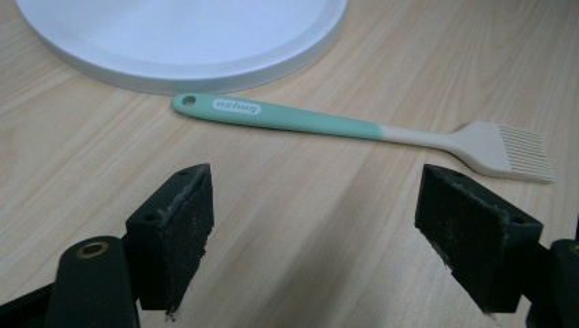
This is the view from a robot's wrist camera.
Distance of the mint-handled utensil at column 499, row 149 from the lens, in mm?
157 millimetres

The teal handle at column 212, row 107 — real length, in mm?
108 millimetres

Tell me the distance between the camera and the teal handle at column 212, row 107. Report lengths in mm.
149 millimetres

